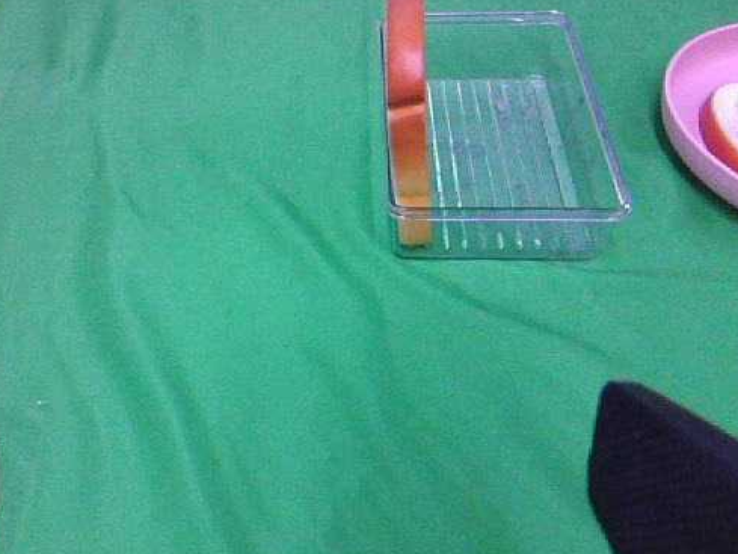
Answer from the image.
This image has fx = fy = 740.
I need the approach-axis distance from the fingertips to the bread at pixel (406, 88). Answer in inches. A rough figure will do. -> 11 in
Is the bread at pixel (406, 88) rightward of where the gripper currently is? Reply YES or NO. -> YES
